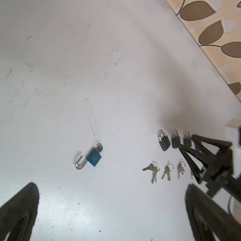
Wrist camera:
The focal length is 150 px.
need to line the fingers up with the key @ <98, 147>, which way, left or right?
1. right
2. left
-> 2
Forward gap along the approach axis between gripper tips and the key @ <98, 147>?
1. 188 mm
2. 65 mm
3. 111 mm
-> 1
